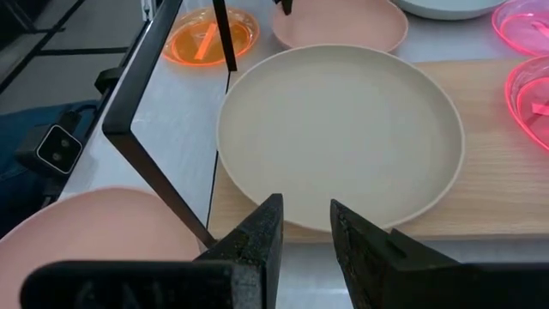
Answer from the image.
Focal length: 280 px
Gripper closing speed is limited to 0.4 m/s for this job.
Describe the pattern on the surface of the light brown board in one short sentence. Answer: It has a light wood-grain pattern.
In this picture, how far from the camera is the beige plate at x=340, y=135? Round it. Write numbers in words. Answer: twenty-six centimetres
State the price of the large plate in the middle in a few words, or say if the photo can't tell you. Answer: The photo can't show its price.
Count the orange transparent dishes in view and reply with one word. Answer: One
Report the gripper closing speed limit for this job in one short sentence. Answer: The gripper closing speed limit is 0.4 m/s.
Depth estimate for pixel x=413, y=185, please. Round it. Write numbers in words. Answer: twenty-two centimetres
